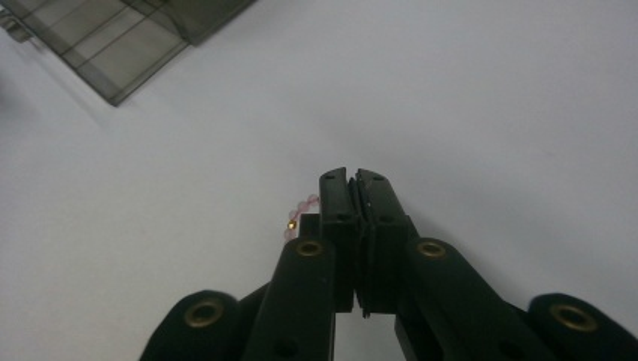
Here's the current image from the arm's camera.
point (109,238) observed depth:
165 millimetres
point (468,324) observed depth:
51 millimetres
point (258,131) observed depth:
186 millimetres
